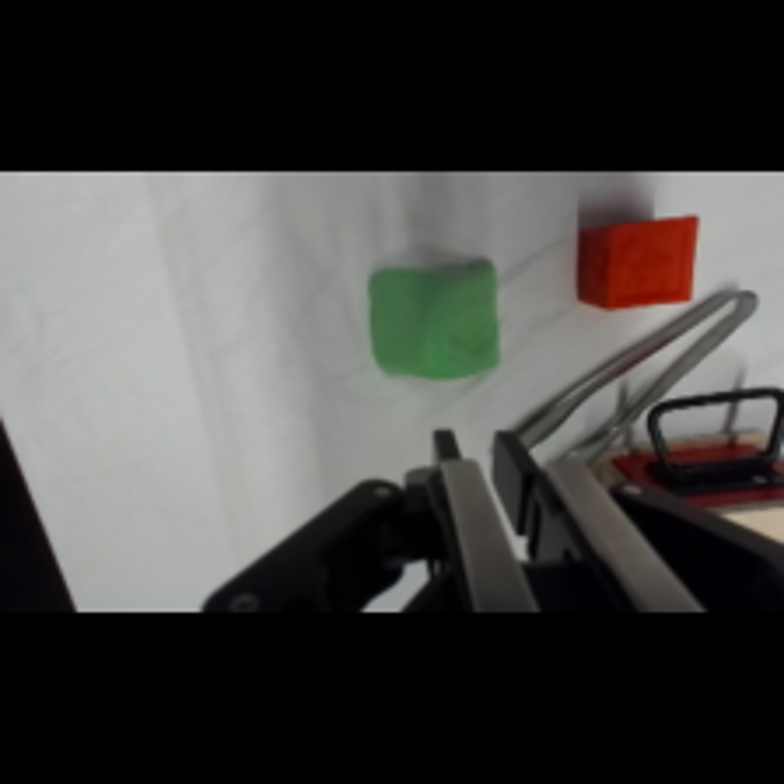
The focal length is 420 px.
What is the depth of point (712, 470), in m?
0.319
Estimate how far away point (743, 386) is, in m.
0.356
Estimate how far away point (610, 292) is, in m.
0.287
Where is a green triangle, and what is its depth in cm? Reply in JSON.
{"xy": [435, 316], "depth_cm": 29.4}
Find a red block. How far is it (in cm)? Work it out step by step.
Location: (638, 260)
Opposite edges: (638, 222), (638, 306)
Size in the image = 306 − 222 = 84 px
True size ≈ 5.4 cm
Distance from the camera = focal length × true size ÷ size in the image = 420 × 5.4 ÷ 84 = 27.0 cm
